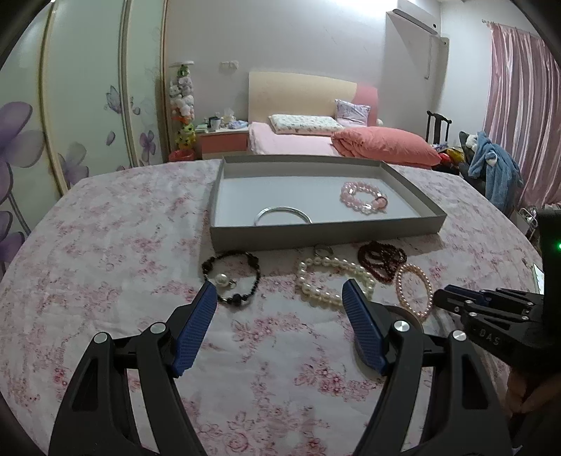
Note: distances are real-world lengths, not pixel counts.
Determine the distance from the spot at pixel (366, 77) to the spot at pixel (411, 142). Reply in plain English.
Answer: Just about 4.6 feet.
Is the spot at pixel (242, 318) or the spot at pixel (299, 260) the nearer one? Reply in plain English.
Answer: the spot at pixel (242, 318)
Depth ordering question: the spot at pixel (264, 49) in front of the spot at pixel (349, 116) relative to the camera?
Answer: yes
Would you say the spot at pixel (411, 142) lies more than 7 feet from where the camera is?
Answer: no
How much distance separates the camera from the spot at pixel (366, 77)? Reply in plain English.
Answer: I'd say 6.4 feet.
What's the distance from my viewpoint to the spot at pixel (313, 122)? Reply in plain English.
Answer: 6.1 feet.
